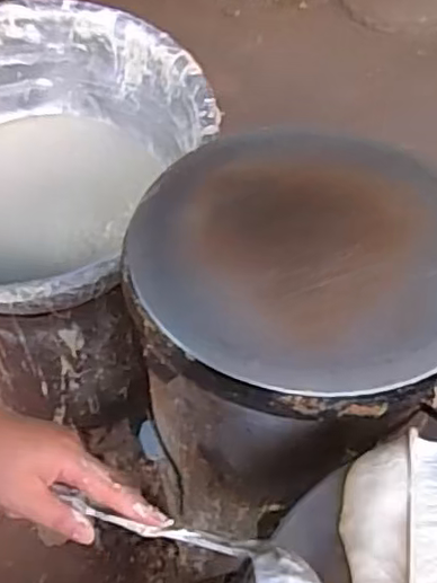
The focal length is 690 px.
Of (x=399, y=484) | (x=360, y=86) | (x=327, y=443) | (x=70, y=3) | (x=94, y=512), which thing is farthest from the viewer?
(x=360, y=86)

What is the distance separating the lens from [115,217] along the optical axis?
104.8 cm

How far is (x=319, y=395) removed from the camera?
0.602 metres

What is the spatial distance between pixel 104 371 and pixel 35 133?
42.5 centimetres

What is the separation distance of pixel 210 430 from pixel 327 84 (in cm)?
196.5

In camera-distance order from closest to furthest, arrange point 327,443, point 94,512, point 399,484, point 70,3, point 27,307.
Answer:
point 94,512 < point 399,484 < point 327,443 < point 27,307 < point 70,3

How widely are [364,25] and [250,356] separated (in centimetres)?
215.5

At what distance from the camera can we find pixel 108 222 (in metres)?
1.046

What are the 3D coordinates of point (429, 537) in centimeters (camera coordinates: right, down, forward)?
(15.5, 18.1, 51.0)

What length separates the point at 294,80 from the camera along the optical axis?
2.479 metres

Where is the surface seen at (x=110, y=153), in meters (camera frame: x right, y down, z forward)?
(-0.180, -0.229, 1.143)

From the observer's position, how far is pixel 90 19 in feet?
3.596

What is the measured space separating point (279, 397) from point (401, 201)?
0.268 m

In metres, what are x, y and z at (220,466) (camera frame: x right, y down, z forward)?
(0.002, 0.201, 0.783)

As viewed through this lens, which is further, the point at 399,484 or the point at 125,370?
the point at 125,370

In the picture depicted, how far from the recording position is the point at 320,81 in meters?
2.472

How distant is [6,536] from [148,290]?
88.4cm

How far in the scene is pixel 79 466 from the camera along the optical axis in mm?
415

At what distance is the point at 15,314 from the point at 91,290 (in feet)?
0.419

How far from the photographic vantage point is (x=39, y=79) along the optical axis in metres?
1.168

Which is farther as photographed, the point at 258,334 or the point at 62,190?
the point at 62,190

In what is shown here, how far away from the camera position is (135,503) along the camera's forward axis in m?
0.418

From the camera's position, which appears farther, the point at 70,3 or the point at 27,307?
the point at 70,3
